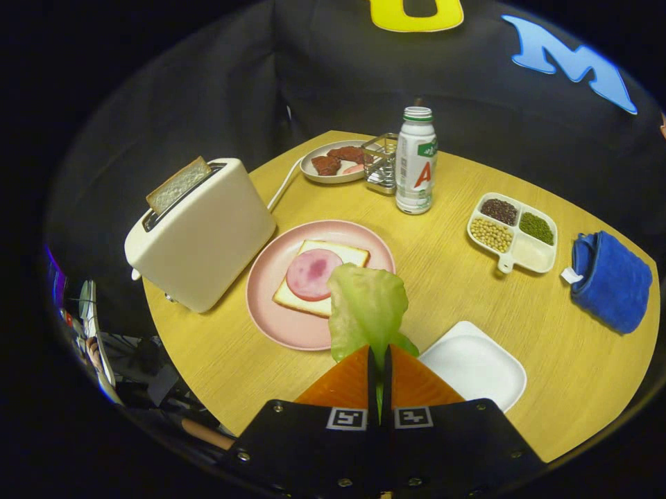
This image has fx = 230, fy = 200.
| bread position in the image | (340, 253) |
| the surface at (294, 393) distance to camera | 24 cm |
| camera range to the white tray at (476, 364) | 20 cm |
| depth at the surface at (295, 236) | 38 cm |
| the toaster depth value | 28 cm |
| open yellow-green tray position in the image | No open yellow-green tray in this image |
